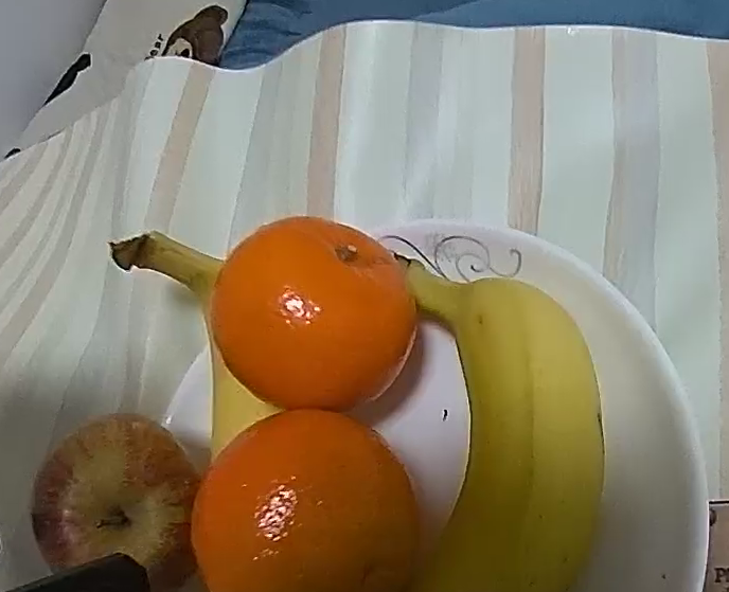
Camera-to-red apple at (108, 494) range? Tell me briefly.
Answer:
Looks like 18.3 cm.
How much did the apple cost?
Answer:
I can't tell the apple's price from the photo.
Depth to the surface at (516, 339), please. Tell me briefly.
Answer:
About 17.7 cm.
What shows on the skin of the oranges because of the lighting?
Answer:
Bright, shiny highlights
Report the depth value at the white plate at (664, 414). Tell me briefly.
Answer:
About 15.5 cm.
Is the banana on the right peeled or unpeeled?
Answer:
Unpeeled
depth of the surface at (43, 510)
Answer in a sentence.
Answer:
It's roughly 18.5 cm from the lens.
